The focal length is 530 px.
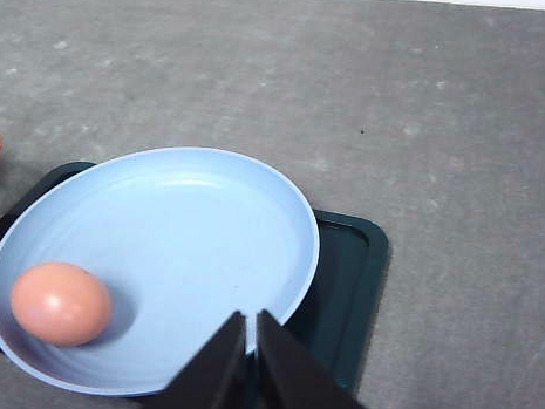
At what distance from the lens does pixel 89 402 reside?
28.2 centimetres

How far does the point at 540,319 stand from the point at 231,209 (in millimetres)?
203

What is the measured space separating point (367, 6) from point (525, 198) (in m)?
0.361

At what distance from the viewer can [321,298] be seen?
325 millimetres

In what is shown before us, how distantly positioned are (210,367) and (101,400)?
21.9 centimetres

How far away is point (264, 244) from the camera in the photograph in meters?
0.347

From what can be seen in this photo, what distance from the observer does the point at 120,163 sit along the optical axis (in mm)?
386

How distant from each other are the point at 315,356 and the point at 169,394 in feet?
0.730

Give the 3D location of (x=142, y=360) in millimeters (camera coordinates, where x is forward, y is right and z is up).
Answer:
(291, -72, -86)

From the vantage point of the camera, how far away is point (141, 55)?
584 mm

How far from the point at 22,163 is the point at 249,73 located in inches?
9.26

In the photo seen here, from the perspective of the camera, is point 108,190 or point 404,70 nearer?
point 108,190

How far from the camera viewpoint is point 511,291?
0.331 metres

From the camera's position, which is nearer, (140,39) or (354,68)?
(354,68)

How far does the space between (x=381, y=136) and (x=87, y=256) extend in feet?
0.841

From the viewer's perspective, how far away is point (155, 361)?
0.952 feet

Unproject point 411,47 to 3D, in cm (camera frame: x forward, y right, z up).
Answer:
(56.9, 14.8, 16.7)

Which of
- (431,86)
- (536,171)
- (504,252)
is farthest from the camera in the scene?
(431,86)

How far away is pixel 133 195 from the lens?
1.261 ft

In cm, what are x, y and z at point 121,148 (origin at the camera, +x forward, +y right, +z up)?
(45.7, -13.2, 4.9)

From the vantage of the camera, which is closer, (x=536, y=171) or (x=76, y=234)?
(x=76, y=234)

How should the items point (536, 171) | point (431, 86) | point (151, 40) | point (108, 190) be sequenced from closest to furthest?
point (108, 190)
point (536, 171)
point (431, 86)
point (151, 40)

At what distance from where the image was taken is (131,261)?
13.59 inches
